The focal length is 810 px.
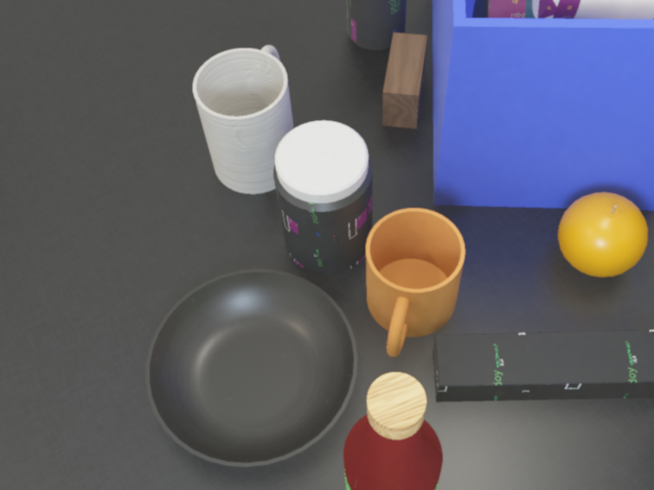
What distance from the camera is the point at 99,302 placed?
0.712m

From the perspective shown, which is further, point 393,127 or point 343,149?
point 393,127

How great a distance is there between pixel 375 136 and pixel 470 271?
6.78 inches

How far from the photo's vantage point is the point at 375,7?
2.614 feet

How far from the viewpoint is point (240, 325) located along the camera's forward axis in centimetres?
68.9

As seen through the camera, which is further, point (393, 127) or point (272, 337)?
point (393, 127)

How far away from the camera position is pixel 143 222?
75.4cm

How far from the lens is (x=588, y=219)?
2.162 feet

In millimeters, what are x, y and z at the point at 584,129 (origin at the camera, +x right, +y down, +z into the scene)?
(205, -92, 645)

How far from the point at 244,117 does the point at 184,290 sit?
162 millimetres

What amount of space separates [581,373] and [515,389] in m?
0.051

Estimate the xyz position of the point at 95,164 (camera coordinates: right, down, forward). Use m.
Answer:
(-0.226, -0.078, 0.792)

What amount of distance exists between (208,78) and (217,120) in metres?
0.059

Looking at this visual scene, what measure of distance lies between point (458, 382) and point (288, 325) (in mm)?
153

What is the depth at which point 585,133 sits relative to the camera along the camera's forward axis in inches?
25.56

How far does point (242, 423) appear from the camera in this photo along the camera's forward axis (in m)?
0.644

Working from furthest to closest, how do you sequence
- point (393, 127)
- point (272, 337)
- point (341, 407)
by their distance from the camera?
point (393, 127) > point (272, 337) > point (341, 407)

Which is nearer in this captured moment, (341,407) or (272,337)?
(341,407)

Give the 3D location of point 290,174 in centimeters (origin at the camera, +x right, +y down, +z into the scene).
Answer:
(-2.8, -5.4, 62.1)

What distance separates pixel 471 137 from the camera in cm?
66.3

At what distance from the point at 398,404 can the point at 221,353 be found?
0.967 ft

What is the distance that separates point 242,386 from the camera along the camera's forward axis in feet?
2.167

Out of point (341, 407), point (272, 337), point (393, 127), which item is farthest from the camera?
point (393, 127)
